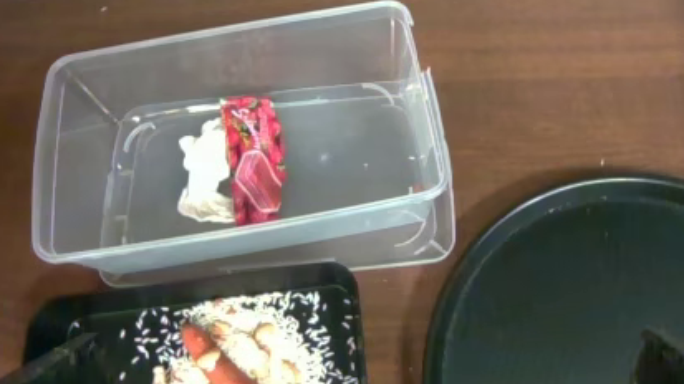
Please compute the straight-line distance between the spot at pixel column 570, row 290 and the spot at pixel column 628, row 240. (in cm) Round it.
7

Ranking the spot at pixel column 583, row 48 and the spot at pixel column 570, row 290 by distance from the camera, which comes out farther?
spot at pixel column 583, row 48

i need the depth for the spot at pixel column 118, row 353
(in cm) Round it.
48

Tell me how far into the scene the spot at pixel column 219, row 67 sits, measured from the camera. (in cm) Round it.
53

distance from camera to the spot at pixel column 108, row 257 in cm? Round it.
42

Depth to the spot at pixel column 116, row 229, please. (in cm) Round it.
52

